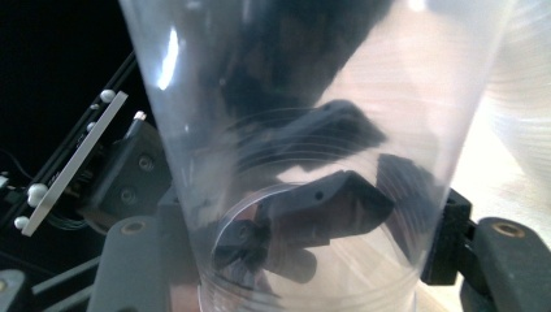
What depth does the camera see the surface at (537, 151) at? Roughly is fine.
5 inches
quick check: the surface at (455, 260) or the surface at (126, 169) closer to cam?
The surface at (455, 260)
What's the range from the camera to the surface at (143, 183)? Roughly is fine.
6 inches
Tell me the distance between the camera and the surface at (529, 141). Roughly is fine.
5 inches
